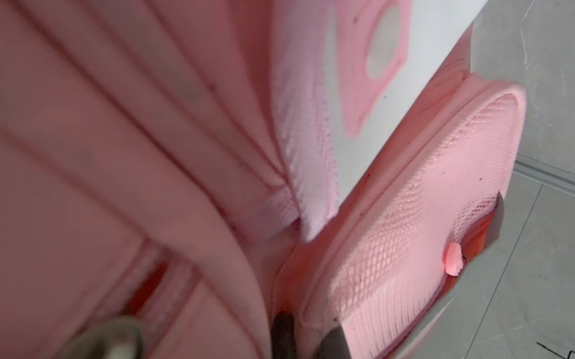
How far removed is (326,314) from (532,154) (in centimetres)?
87.0

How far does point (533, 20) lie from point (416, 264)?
1.610ft

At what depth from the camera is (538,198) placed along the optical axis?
0.76 metres

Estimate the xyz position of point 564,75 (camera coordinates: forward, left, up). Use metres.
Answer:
(0.475, -0.445, 0.156)

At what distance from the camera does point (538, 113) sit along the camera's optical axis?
59.2 centimetres

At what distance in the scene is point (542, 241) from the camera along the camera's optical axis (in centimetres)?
73.1

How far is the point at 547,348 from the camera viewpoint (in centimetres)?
67.5

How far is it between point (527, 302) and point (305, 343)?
2.834 feet

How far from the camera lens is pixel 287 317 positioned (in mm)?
85

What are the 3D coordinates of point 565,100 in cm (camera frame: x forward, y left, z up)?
(52.2, -48.7, 12.9)

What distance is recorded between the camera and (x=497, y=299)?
0.75 meters

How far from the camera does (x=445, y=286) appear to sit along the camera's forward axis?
0.16 meters

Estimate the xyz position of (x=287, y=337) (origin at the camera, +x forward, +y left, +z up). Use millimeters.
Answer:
(82, 0, -36)

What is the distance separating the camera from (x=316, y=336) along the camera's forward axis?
8.2cm

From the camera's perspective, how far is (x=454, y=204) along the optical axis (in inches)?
4.94
